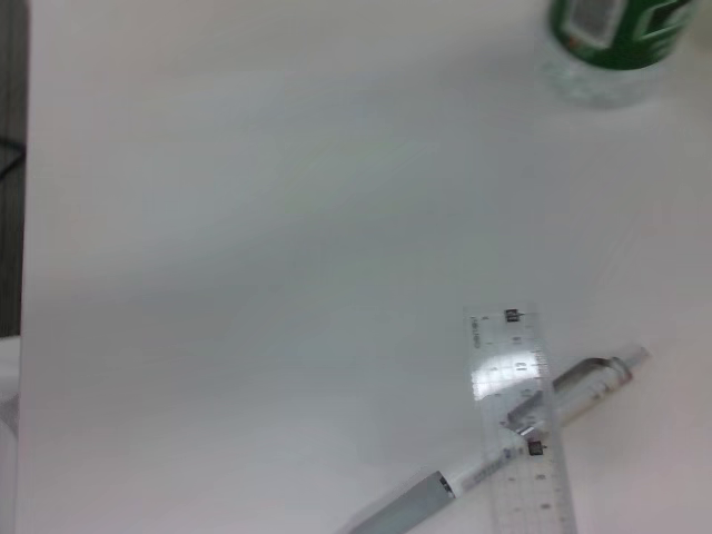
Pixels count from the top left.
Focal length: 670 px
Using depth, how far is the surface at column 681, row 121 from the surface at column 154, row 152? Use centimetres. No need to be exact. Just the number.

24

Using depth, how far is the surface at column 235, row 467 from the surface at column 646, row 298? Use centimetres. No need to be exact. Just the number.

18

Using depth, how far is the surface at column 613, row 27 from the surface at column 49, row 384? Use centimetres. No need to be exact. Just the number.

27

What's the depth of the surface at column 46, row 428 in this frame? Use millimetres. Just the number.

269

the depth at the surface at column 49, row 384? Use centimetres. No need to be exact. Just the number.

28

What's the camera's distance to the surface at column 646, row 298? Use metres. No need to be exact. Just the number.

0.28

